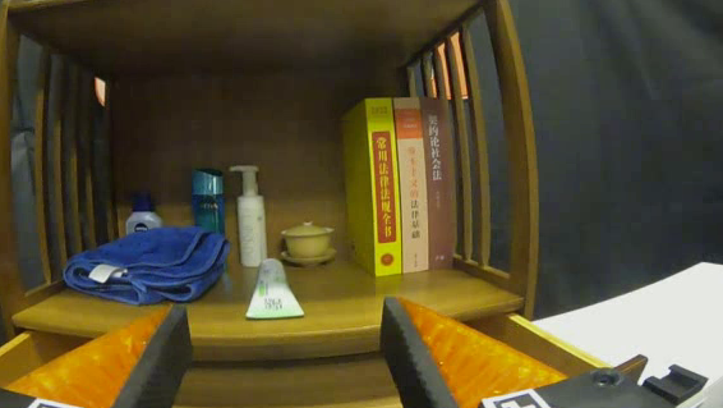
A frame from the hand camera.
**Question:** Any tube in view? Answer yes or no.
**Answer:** yes

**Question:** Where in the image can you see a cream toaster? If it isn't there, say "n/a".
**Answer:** n/a

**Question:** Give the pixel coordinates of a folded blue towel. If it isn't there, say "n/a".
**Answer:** (150, 264)

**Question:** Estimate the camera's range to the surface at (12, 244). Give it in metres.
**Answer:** 0.334 m

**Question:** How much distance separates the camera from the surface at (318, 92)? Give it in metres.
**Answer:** 0.695 m

